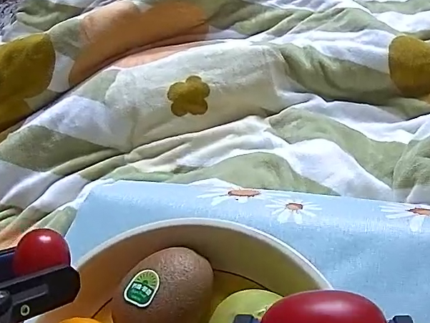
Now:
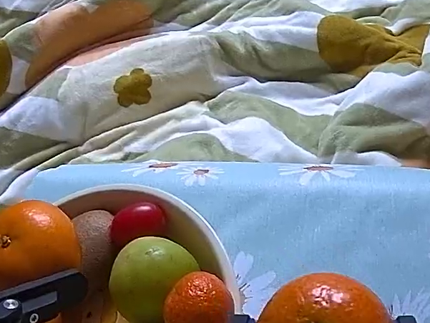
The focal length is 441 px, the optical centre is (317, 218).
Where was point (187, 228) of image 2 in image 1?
[295, 278]
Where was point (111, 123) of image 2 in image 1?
[164, 132]
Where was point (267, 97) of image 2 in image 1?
[334, 118]
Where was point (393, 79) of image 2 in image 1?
out of view
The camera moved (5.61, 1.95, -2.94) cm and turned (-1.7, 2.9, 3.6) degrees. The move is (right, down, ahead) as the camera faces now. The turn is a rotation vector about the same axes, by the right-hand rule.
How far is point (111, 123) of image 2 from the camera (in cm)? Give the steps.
Match in image 1: (164, 132)
Lens distortion: too large to triangulate
Estimated depth ~ 62.6 cm
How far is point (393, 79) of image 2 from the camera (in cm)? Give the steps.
Match in image 1: out of view, so can't triangulate
Estimated depth ~ 51.1 cm
